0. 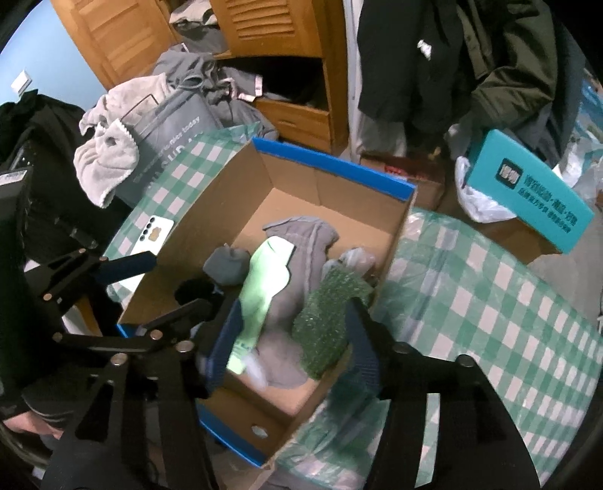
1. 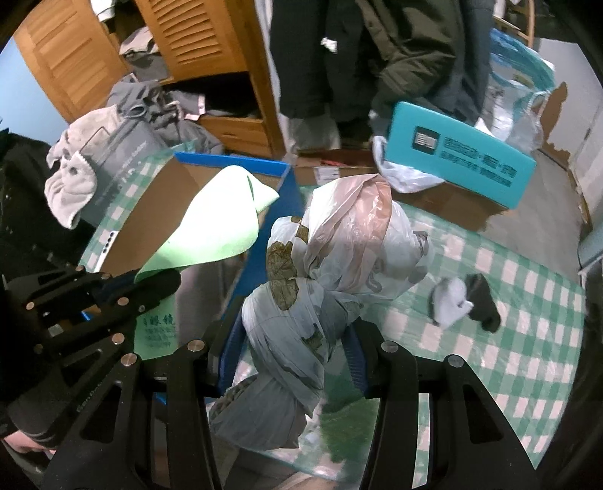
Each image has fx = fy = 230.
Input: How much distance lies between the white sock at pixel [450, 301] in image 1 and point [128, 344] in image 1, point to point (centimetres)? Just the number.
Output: 31.5
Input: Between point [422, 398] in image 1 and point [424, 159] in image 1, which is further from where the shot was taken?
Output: point [424, 159] in image 1
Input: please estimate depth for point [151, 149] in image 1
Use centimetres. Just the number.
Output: 55.8
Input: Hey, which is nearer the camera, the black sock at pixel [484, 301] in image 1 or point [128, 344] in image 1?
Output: point [128, 344] in image 1
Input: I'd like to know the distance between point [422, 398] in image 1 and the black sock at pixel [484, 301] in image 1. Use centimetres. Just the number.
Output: 15.2
